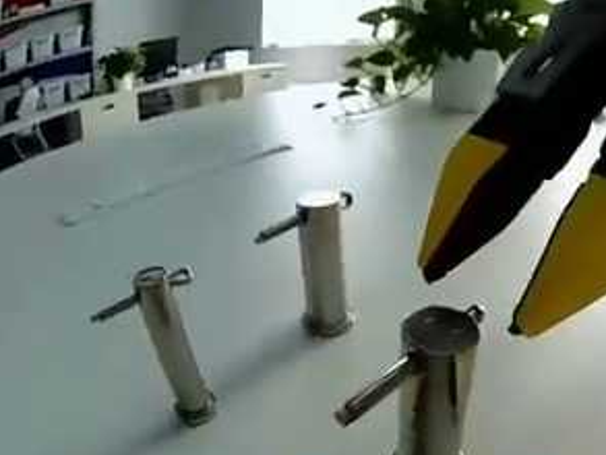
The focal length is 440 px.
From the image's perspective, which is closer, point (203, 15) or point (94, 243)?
point (94, 243)

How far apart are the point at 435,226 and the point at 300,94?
1.06 metres

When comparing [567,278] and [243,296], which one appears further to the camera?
[243,296]

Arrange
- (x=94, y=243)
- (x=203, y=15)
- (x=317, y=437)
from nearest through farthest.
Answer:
(x=317, y=437) → (x=94, y=243) → (x=203, y=15)

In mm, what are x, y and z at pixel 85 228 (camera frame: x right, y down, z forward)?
(-208, -6, 379)

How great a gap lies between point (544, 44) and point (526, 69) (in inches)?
0.63

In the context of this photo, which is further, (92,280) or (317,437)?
(92,280)

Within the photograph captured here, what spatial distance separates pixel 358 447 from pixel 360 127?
1.879 feet

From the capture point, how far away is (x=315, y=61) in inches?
144.01

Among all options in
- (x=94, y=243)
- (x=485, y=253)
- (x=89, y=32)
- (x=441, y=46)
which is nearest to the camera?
(x=485, y=253)

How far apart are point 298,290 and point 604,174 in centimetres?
17.8

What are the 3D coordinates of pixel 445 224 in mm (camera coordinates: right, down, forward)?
(42, -1, 126)

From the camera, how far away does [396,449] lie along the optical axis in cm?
12.7

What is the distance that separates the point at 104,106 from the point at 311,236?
2897 millimetres

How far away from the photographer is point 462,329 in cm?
10.0

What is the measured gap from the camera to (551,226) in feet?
0.97

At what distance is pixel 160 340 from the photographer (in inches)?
5.79

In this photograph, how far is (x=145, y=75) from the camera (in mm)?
3512

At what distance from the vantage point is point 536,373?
16.2 centimetres

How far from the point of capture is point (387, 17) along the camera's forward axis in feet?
2.40

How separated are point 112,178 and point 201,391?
0.44 metres

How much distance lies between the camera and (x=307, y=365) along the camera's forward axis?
18.7cm

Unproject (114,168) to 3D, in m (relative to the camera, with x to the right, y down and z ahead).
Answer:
(-0.268, -0.087, 0.573)
